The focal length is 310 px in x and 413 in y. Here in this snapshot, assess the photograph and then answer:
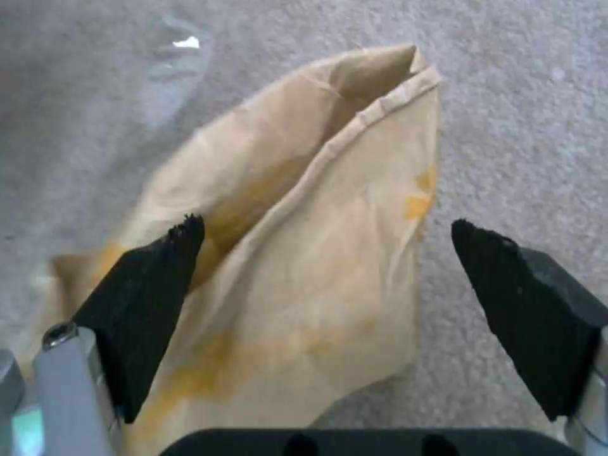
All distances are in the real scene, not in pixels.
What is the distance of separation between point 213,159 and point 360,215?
65 mm

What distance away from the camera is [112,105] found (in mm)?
233

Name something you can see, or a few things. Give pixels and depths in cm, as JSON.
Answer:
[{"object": "tan paper bag", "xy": [297, 266], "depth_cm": 13.1}]

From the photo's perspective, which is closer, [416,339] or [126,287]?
[126,287]

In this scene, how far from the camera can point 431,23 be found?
219mm

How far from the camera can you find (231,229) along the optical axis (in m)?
0.136

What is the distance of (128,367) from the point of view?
0.076m

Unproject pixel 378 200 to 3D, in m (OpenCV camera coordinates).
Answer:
(0.033, -0.009, 0.137)

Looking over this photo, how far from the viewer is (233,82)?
22.4 centimetres

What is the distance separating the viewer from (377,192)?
13.7 cm

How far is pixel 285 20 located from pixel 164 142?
115 millimetres

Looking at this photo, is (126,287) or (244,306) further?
(244,306)

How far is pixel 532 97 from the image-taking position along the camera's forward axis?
18.9cm

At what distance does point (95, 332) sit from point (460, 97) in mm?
209

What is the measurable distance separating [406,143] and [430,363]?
7.9 centimetres

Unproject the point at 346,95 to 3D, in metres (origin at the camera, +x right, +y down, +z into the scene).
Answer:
(0.019, -0.045, 0.140)

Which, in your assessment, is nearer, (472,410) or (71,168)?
(472,410)

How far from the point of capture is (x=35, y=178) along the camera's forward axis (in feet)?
0.715
